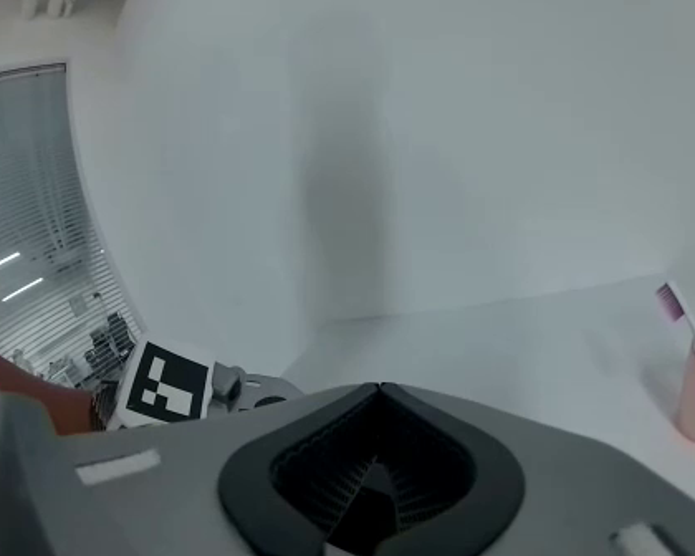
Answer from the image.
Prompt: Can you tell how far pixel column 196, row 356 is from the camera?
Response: 19cm

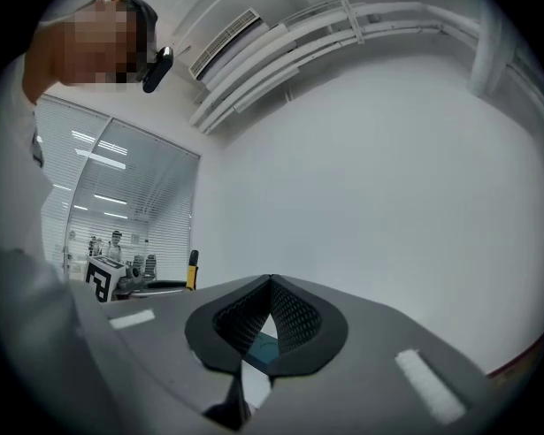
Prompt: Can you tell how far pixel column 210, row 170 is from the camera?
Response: 127cm

